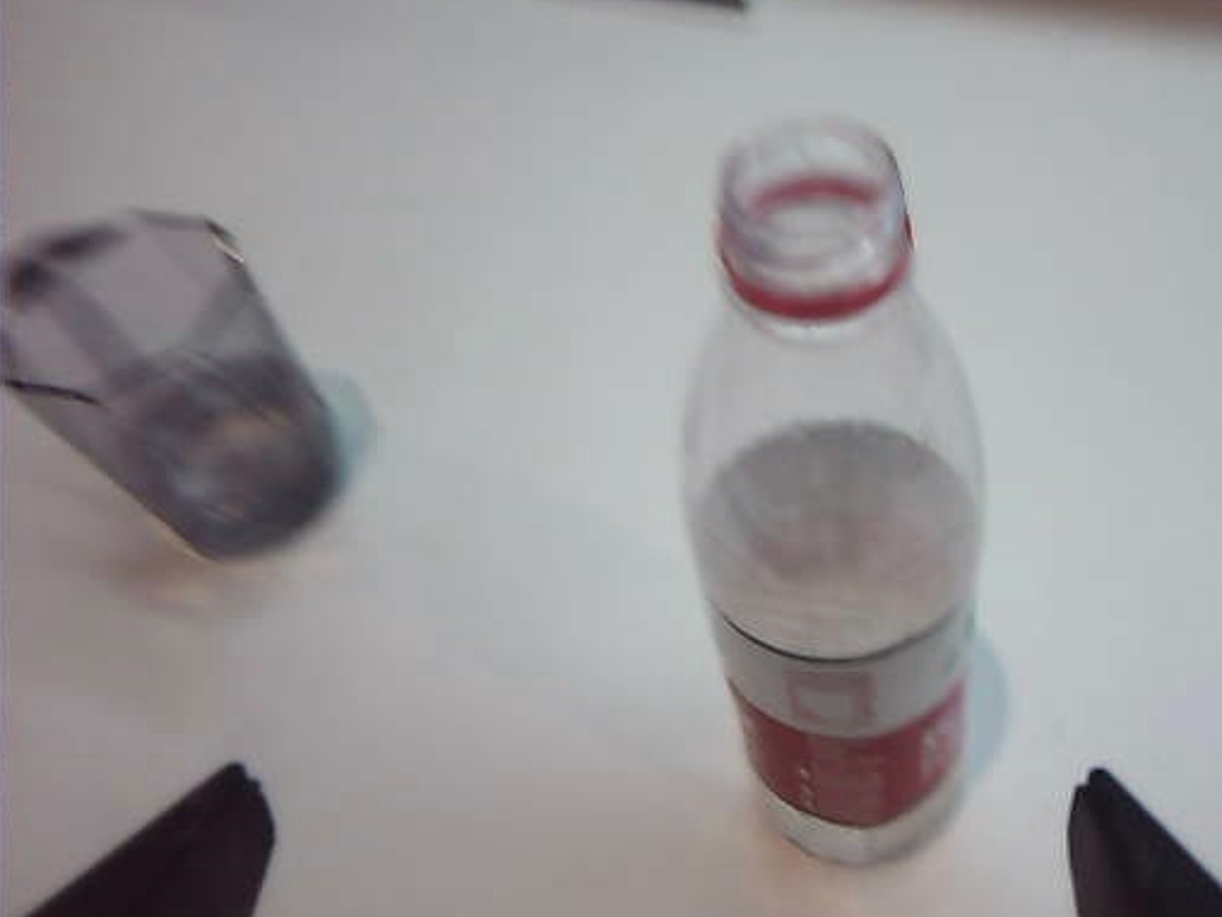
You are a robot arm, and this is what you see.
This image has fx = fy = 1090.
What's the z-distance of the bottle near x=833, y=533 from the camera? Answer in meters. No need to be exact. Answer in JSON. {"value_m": 0.20}
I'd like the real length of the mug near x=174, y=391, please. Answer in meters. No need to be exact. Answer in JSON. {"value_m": 0.13}
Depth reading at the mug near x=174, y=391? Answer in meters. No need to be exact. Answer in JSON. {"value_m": 0.35}
